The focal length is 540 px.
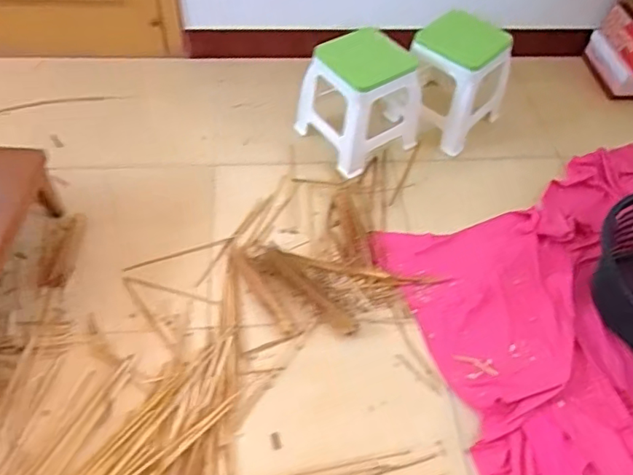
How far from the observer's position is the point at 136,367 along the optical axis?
134.1cm

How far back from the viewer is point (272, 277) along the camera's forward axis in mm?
1510

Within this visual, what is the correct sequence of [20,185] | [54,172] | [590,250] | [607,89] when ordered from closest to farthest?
1. [20,185]
2. [590,250]
3. [54,172]
4. [607,89]

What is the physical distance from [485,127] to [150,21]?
51.72 inches

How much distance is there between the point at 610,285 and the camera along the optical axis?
1.53 m

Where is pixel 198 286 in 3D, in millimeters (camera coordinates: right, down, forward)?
(-323, 134, 1486)

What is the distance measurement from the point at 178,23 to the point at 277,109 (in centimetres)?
56.4

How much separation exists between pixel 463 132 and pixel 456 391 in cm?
88.5

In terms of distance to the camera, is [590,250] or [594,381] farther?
[590,250]

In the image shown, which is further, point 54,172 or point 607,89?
point 607,89

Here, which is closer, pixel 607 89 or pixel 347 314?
pixel 347 314

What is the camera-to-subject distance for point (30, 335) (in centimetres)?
138.6

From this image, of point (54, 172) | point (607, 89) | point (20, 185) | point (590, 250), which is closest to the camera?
point (20, 185)

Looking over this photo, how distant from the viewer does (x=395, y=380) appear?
1.34 meters

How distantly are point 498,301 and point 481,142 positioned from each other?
2.106 ft

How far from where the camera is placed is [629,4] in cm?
200.8

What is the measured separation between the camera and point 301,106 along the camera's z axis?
5.921ft

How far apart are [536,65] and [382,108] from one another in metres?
0.70

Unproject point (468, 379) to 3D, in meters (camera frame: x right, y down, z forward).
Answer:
(0.379, 0.356, 1.358)

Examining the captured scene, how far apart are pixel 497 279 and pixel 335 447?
2.174 ft

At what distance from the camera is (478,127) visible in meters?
1.94

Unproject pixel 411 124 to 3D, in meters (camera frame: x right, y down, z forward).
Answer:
(0.320, -0.377, 1.821)

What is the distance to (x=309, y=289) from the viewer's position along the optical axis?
1478 mm
